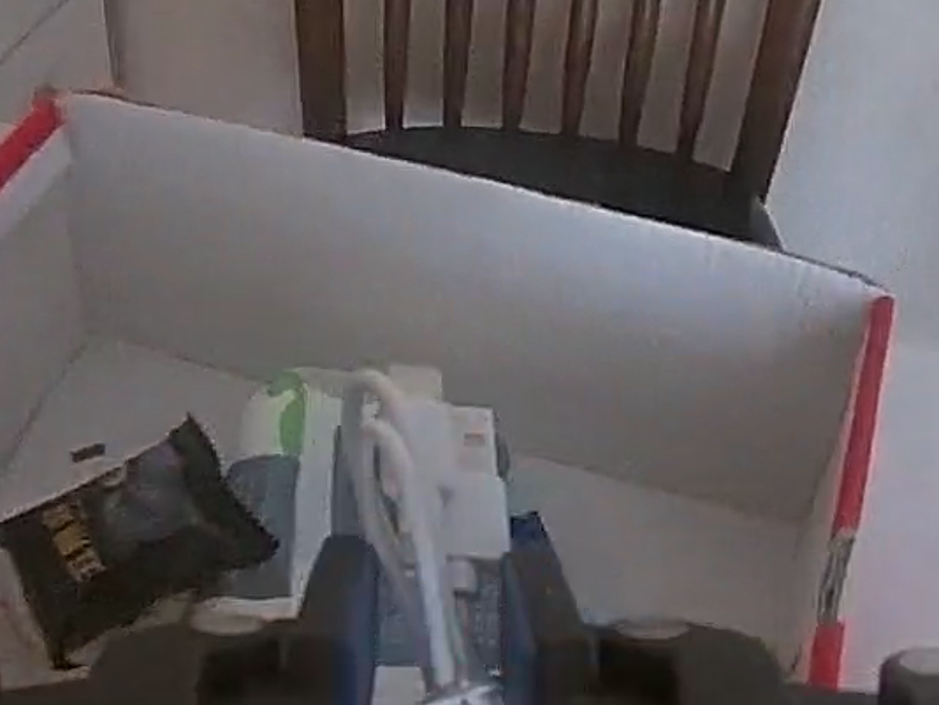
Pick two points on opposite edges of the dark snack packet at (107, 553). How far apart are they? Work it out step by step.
Actual size: about 6.4 cm
Edges: (24, 597), (229, 490)
Size in pixels = sqrt((229 - 24)^2 + (597 - 490)^2) = 231 px
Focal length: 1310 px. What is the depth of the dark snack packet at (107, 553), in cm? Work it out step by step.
Distance = focal length * actual size / size in pixels = 1310 * 6.4 / 231 = 36.3 cm
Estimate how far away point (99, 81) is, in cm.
132.4
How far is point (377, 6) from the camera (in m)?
1.127
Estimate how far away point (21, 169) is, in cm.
41.3
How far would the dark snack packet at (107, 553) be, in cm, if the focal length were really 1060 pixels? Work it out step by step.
Distance = focal length * actual size / size in pixels = 1060 * 6.4 / 231 = 29.4 cm
